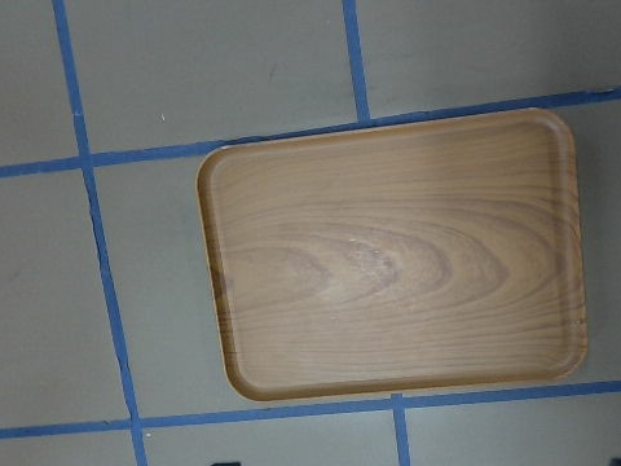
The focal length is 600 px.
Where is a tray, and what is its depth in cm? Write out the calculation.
Pixel: (395, 258)
Opposite edges: (212, 273), (580, 240)
Size in pixels = sqrt((580 - 212)^2 + (273 - 240)^2) = 369 px
Physical size: about 30.8 cm
Distance from the camera = focal length * physical size / size in pixels = 600 * 30.8 / 369 = 50.1 cm
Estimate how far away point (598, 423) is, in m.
0.51
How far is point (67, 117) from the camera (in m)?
0.50
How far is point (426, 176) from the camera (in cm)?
48.7
